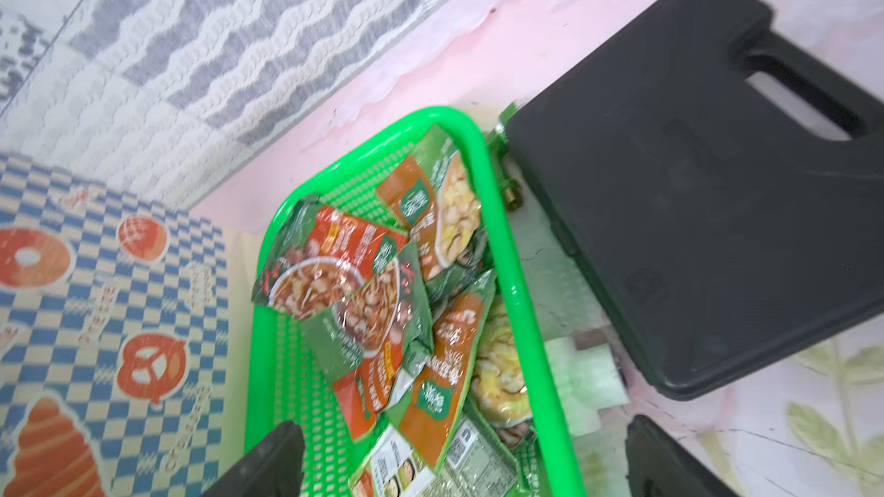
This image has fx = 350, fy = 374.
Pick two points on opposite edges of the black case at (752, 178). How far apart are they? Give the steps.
Actual span ~ 23.3 cm
Opposite edges: (647, 8), (845, 328)
Apparent span = sqrt((845 - 647)**2 + (328 - 8)**2) = 376 px
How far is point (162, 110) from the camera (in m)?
0.563
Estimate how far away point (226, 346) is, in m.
0.323
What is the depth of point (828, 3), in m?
0.266
